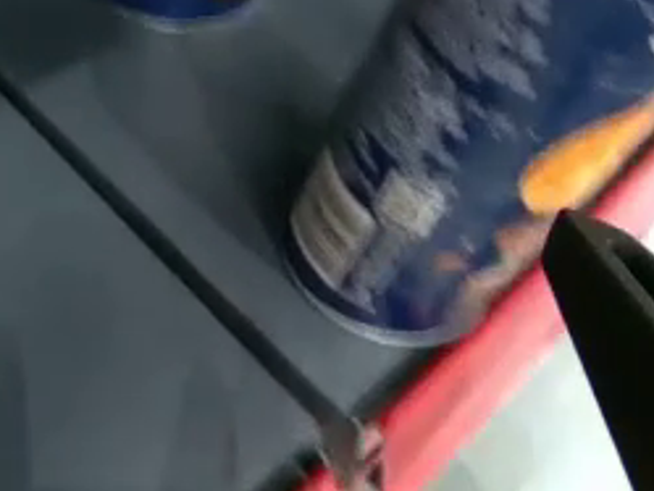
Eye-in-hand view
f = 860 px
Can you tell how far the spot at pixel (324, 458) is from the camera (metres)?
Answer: Approx. 0.230 m.
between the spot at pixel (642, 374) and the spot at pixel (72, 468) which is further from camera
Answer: The spot at pixel (72, 468).
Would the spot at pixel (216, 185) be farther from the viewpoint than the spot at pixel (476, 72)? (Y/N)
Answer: Y.
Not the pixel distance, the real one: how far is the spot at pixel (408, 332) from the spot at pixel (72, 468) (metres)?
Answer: Approx. 0.100 m.
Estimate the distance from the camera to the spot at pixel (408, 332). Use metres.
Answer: Approx. 0.250 m.
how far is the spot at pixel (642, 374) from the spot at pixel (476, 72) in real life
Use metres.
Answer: Approx. 0.084 m.
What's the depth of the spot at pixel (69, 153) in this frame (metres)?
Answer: Approx. 0.254 m.
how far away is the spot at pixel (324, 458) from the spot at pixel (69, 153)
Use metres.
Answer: Approx. 0.116 m.
